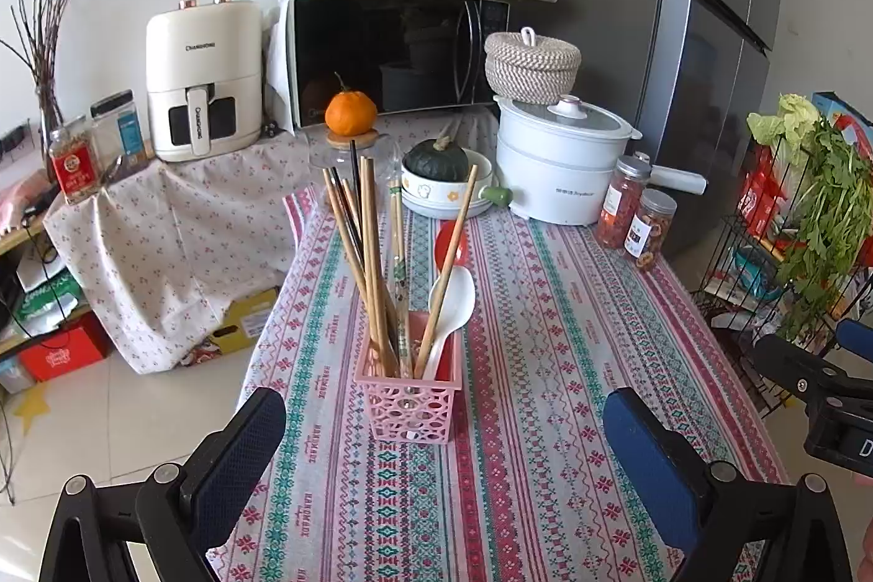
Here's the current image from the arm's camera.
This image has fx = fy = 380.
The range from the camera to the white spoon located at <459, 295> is 0.297 m.
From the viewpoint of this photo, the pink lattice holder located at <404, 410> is 0.292 m away.
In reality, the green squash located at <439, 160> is 0.101 m wide.
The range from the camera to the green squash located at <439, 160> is 0.576 m.
